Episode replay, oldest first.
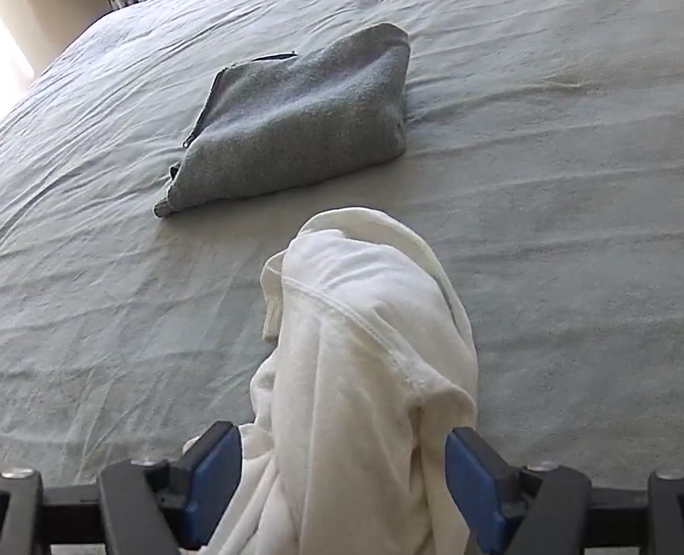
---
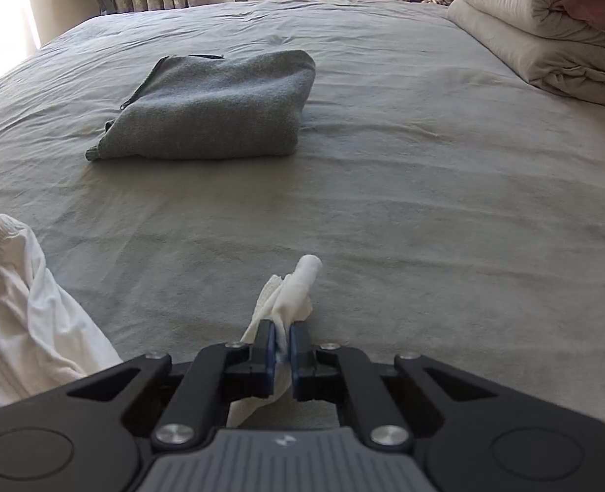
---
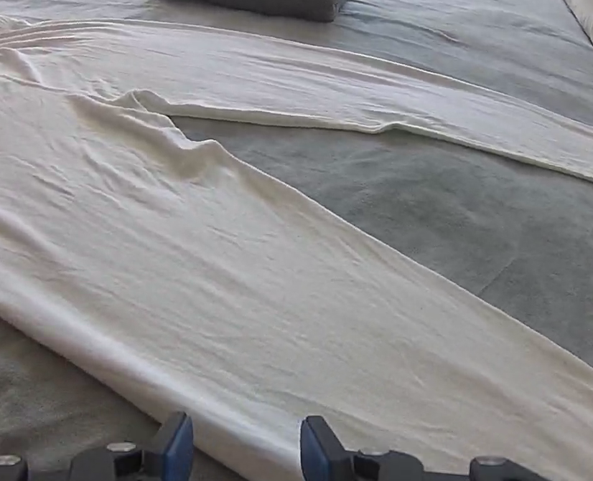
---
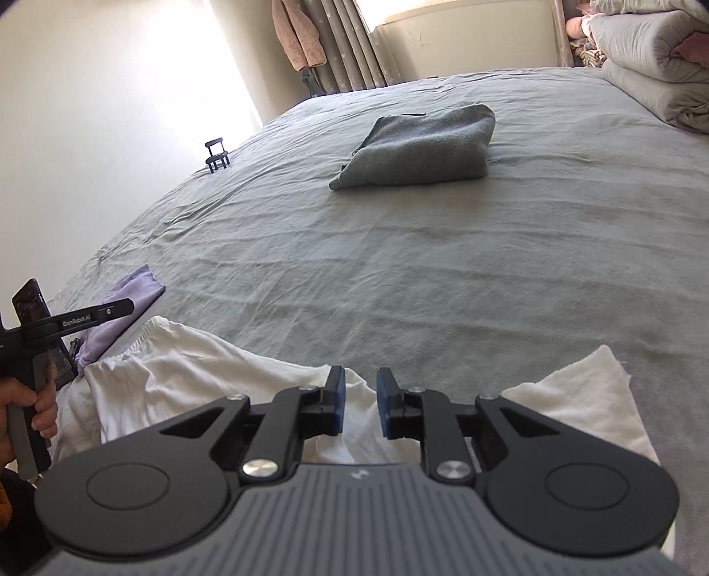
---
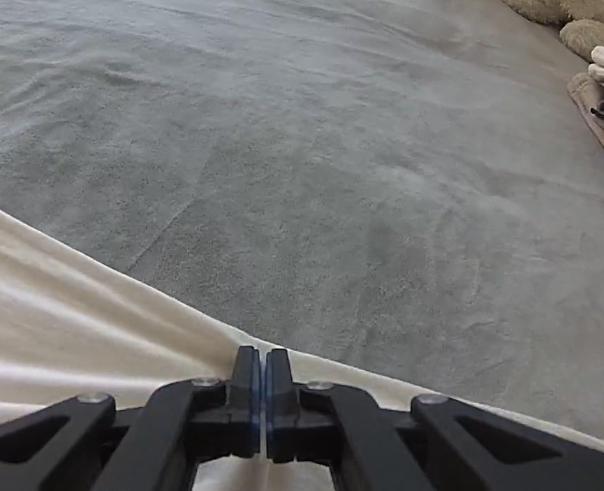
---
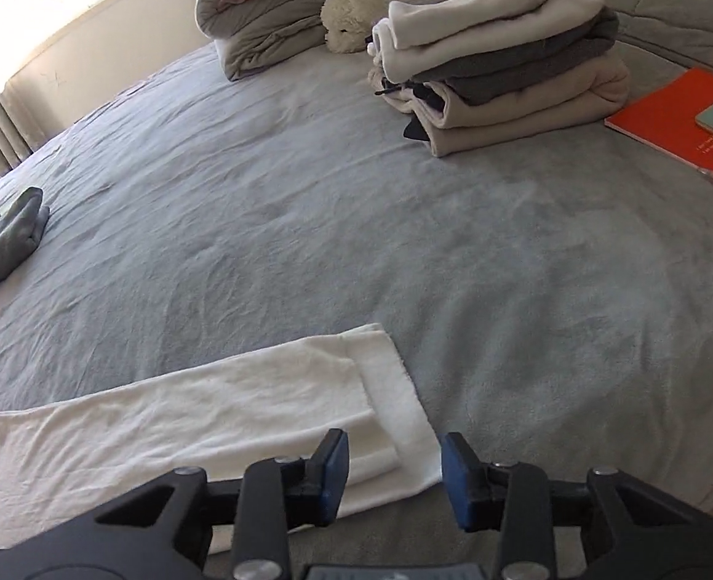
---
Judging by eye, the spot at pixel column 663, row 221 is 23 centimeters from the camera.
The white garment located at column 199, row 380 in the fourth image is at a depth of 25 centimeters.
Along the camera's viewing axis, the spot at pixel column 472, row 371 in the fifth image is 19 centimeters out.
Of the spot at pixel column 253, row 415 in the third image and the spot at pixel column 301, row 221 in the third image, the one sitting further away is the spot at pixel column 301, row 221 in the third image.
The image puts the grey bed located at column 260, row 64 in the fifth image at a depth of 31 centimeters.
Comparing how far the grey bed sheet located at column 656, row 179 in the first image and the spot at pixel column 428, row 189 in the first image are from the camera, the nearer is the grey bed sheet located at column 656, row 179 in the first image.
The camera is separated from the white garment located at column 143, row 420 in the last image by 24 centimeters.
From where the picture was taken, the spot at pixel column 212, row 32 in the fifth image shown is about 33 centimeters away.
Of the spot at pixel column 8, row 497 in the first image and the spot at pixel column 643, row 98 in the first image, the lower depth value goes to the spot at pixel column 8, row 497 in the first image.
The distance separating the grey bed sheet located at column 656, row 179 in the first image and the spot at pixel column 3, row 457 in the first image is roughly 46 centimeters.
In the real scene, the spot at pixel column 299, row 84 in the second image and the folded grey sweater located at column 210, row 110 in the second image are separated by 9 centimeters, point to point.
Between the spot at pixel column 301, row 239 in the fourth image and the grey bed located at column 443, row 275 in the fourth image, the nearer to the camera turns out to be the grey bed located at column 443, row 275 in the fourth image.
